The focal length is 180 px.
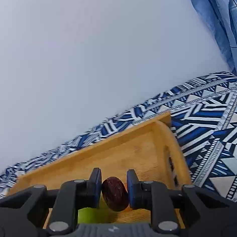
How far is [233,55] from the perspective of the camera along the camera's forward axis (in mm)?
417

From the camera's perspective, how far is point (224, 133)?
0.241 m

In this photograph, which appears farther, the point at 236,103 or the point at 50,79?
the point at 50,79

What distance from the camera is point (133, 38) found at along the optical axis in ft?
1.419

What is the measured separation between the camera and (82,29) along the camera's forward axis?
0.413 metres

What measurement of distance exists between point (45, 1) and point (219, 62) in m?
0.494

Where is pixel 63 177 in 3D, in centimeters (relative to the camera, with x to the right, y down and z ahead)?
(-10.4, 11.1, 33.1)

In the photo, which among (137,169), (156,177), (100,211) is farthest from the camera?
(137,169)

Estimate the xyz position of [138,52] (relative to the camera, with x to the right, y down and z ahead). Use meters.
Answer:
(0.051, -0.166, 0.451)

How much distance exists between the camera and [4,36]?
15.54 inches

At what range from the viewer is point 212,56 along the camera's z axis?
461mm

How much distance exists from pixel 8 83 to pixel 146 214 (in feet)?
1.573

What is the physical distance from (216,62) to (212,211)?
0.517 m

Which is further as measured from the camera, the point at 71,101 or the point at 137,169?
the point at 71,101

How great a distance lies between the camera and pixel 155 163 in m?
0.250

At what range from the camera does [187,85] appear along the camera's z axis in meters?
0.425

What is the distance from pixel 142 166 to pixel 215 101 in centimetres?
18.8

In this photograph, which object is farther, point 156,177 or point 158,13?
point 158,13

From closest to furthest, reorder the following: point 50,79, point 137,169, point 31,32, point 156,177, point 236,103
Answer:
point 156,177, point 137,169, point 236,103, point 31,32, point 50,79

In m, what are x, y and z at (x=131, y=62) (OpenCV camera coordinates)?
(0.033, -0.142, 0.462)

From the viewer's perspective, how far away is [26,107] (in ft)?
1.629

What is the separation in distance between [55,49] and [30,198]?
0.430m

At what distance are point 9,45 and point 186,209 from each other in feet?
1.697
